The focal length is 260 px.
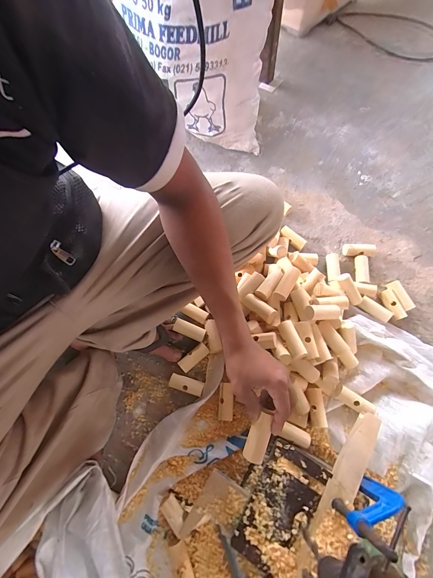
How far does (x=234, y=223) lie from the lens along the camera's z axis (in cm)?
42.9

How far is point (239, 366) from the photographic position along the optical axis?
1.228ft

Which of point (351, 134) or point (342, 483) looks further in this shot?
point (351, 134)

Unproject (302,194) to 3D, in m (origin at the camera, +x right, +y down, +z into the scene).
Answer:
(0.251, -0.274, 0.771)

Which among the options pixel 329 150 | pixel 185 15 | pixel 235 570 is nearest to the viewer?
pixel 235 570

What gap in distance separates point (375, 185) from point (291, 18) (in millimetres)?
719

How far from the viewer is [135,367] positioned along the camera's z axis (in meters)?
0.614

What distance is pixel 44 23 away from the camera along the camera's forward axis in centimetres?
14.1

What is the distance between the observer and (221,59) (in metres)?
0.610

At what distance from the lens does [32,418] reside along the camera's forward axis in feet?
1.329

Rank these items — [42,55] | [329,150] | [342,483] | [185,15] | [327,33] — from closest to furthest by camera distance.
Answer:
[42,55] < [342,483] < [185,15] < [329,150] < [327,33]

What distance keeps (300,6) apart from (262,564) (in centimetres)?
151.6

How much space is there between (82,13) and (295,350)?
504 millimetres

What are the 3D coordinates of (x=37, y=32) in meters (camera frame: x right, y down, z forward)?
(-0.095, -0.136, 0.141)

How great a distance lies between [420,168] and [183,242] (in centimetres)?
87.0

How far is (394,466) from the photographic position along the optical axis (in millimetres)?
501

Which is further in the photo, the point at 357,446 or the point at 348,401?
the point at 348,401

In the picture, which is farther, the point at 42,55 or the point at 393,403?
the point at 393,403

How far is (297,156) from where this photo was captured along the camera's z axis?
842 millimetres

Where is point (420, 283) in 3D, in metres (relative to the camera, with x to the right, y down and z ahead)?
(0.520, -0.014, 0.672)

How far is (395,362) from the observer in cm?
57.8

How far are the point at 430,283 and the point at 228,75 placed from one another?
0.726m

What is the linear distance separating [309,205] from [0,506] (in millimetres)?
861
